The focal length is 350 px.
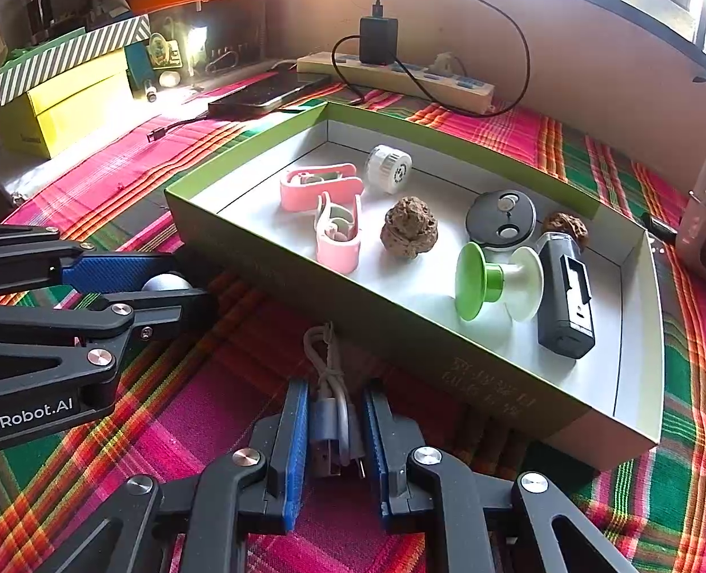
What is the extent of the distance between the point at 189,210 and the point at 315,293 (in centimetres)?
7.4

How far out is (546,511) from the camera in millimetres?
55

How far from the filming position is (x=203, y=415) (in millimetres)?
118

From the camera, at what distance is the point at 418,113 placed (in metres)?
0.32

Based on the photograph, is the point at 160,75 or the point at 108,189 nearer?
the point at 108,189

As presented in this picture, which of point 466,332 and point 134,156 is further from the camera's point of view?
point 134,156

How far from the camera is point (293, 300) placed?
0.475 feet

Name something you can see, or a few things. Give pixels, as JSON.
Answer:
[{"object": "coiled cable", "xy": [331, 403]}]

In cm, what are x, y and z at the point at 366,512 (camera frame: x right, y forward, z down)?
(0.6, 9.9, 7.4)

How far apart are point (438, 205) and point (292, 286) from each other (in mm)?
114

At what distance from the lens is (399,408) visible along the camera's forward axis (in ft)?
0.41

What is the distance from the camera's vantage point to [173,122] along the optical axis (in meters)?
0.30

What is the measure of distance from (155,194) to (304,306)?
15.7 cm

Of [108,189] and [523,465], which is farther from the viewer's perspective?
[108,189]

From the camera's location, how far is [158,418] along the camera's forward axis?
0.11m

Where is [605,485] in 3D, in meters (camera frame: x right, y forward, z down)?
(0.107, 0.100, 0.080)

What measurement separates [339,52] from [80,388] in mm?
582

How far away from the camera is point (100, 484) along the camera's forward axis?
0.09m
